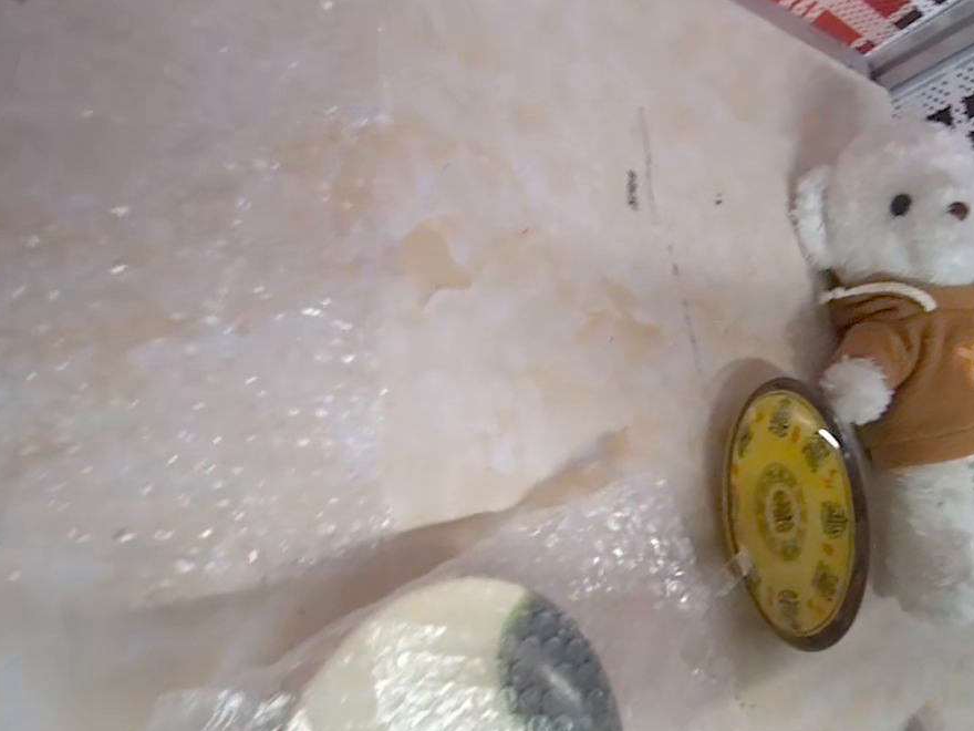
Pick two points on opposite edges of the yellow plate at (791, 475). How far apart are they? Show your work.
Physical span ~ 14.9 cm
Edges: (789, 379), (799, 646)
Span in the image = sqrt((799 - 789)**2 + (646 - 379)**2) = 267 px
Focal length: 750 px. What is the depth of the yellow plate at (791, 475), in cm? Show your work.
Depth = focal length * physical span / span in the image = 750 * 14.9 / 267 = 41.9 cm
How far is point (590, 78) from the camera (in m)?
0.401
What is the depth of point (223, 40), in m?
0.266
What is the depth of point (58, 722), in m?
0.202
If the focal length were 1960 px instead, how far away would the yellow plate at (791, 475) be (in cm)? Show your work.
Depth = focal length * physical span / span in the image = 1960 * 14.9 / 267 = 109.4 cm
